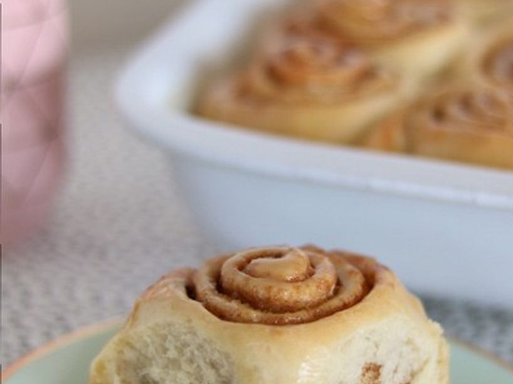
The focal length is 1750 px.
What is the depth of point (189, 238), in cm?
63.2
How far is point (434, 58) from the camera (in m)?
0.676
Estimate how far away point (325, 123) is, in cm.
60.9
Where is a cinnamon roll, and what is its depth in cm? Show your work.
Pixel: (307, 91)
Edge pixels: (202, 98), (411, 85)
Span in pixels = √((411 − 202)² + (98 − 85)²) = 209 px
Actual span ≈ 7.5 cm
Depth = focal length × actual span / span in pixels = 1750 × 7.5 / 209 = 62.8 cm
